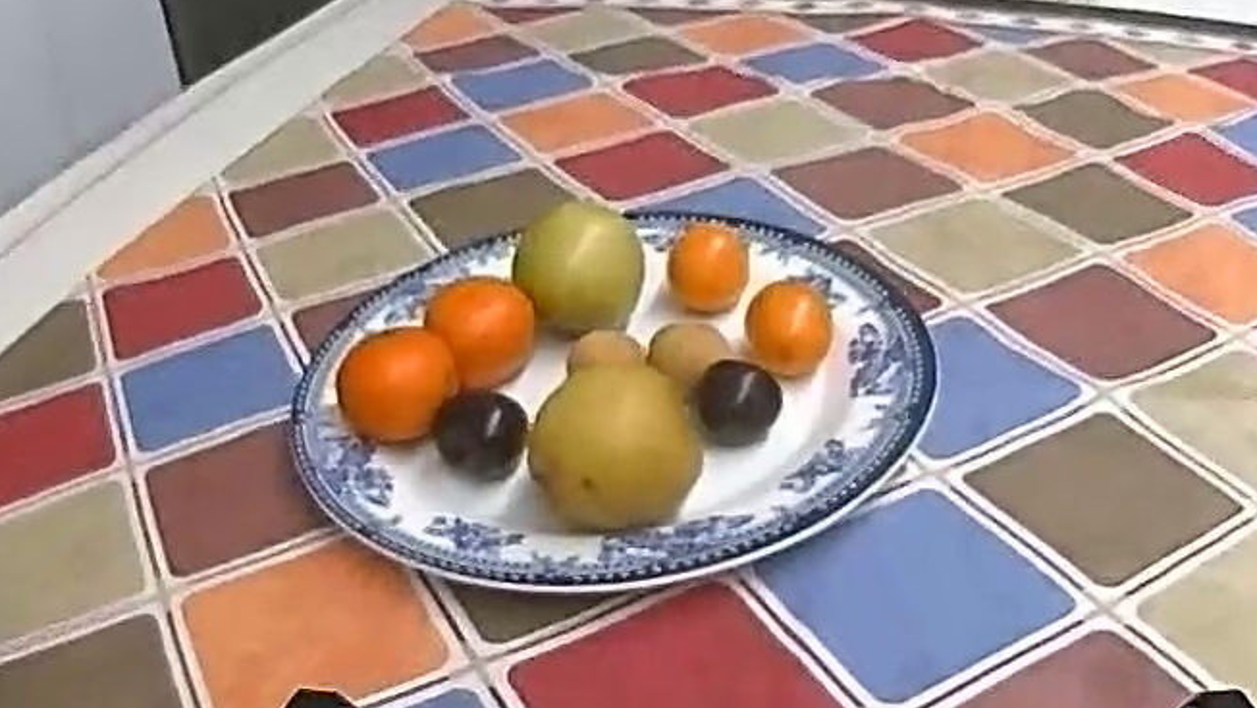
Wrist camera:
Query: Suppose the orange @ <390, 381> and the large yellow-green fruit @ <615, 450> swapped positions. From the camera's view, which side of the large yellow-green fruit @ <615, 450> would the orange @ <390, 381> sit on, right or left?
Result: Right
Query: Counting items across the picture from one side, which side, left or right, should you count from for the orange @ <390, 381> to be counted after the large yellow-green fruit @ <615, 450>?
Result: Right
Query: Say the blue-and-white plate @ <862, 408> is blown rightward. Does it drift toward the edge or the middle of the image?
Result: The edge
